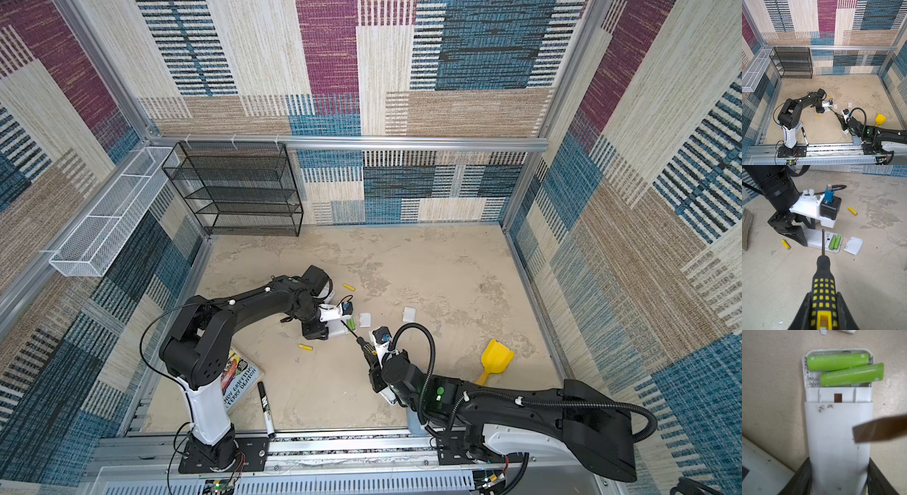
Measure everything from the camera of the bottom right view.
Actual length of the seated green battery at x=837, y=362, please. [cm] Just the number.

4.3

